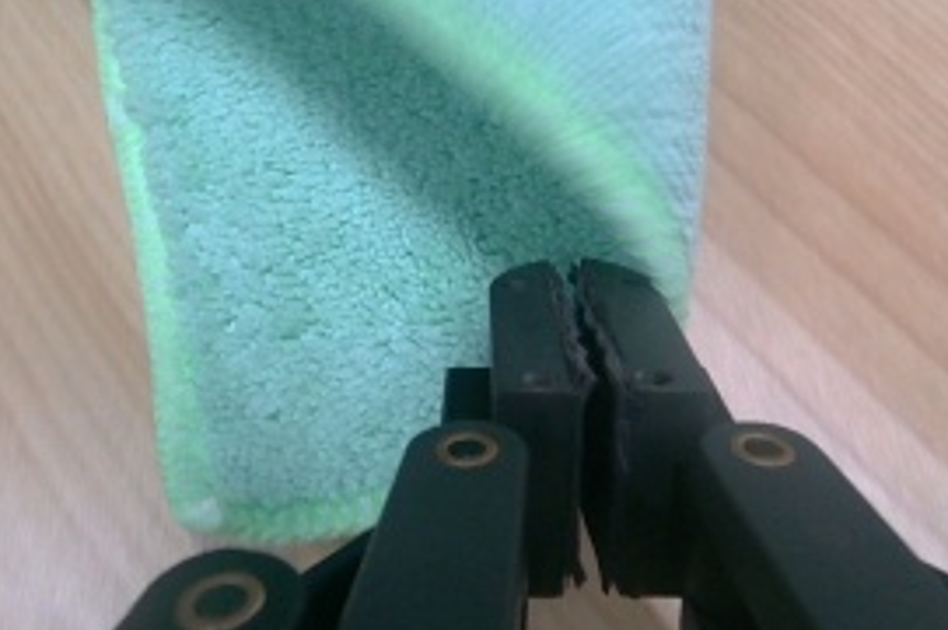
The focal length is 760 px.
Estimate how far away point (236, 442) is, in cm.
9.6
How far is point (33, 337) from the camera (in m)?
0.122
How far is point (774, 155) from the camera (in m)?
0.125
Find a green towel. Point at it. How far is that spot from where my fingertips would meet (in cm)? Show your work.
Where the fingertips would meet: at (559, 327), depth ≈ 11.2 cm
Green towel: at (404, 36), depth ≈ 12.8 cm
Ahead = object depth - fingertip depth = 12.8 - 11.2 = 1.6 cm
Right of the fingertips ≈ -2.5 cm
Down from the fingertips ≈ -4.8 cm
Distance = √(ahead² + right² + down²) = √(1.6² + (-2.5)² + (-4.8)²) = 5.6 cm
